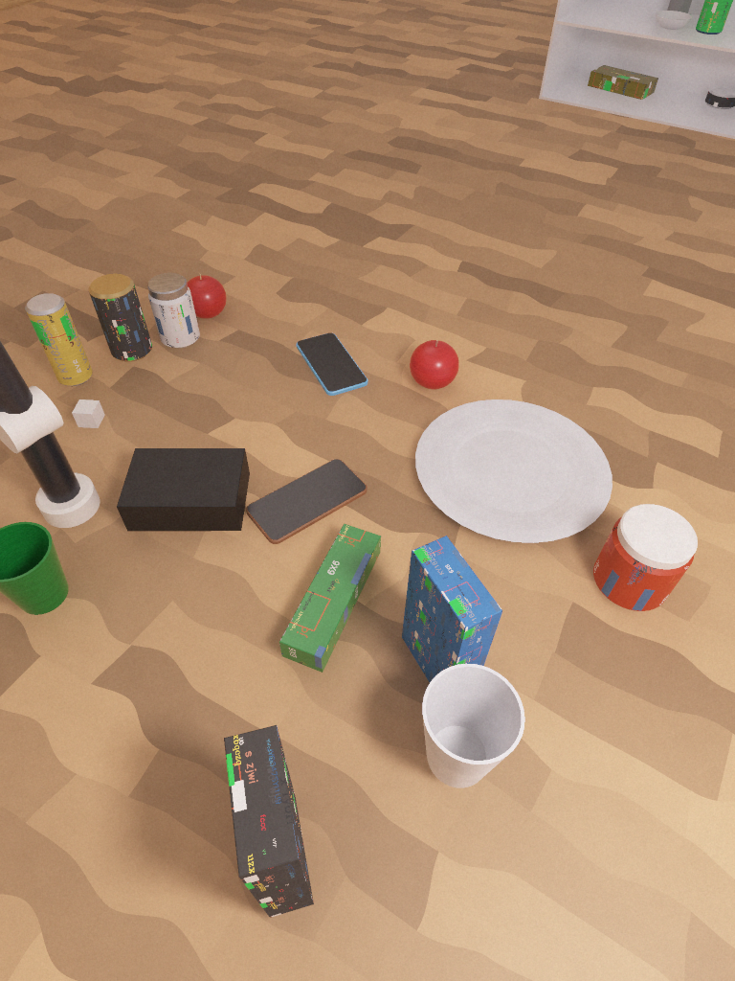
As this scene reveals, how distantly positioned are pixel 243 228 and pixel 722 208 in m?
1.05

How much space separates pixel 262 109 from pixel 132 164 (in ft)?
1.51

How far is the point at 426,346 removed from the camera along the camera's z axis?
3.092 ft

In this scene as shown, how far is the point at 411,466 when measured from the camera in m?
0.87

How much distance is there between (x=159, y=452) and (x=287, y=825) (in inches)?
20.96

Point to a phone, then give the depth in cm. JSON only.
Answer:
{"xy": [305, 501], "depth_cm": 81.9}

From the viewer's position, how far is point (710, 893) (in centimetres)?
54.7

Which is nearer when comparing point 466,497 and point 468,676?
point 468,676

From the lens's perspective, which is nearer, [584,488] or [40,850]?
[40,850]

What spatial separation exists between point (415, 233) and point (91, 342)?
2.236 ft

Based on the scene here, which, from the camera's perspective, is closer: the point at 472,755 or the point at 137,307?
the point at 472,755

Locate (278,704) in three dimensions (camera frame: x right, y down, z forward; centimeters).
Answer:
(-9.3, 22.2, 65.1)

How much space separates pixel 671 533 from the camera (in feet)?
2.23

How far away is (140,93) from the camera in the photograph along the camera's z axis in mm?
1827

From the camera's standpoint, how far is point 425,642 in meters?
0.63

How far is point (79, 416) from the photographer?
2.946 feet

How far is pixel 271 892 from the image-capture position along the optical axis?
17.83 inches

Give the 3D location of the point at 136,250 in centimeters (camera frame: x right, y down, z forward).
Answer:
(-45.9, -47.6, 124.6)
